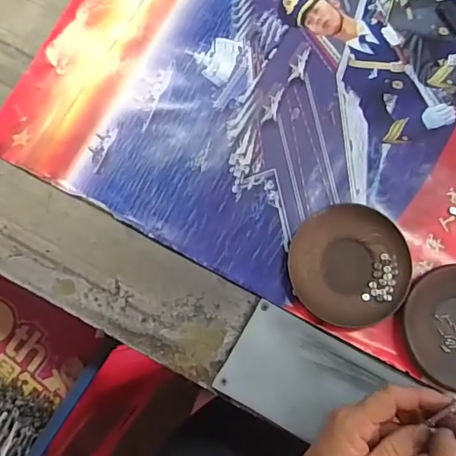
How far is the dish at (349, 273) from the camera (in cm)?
45.5
